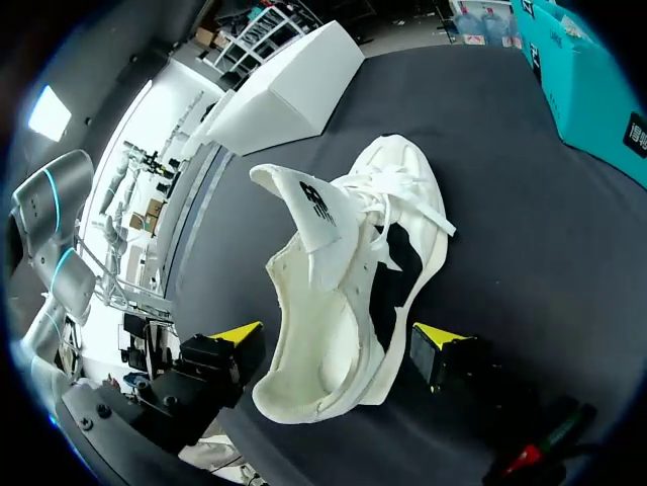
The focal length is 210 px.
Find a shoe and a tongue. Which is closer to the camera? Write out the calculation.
Shoe: pixel (321, 333), depth ≈ 16.3 cm
Tongue: pixel (321, 213), depth ≈ 9.5 cm
Comparison: 9.5 < 16.3
Answer: tongue
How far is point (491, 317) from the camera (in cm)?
14.5
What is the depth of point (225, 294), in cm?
39.6
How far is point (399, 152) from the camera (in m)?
0.181
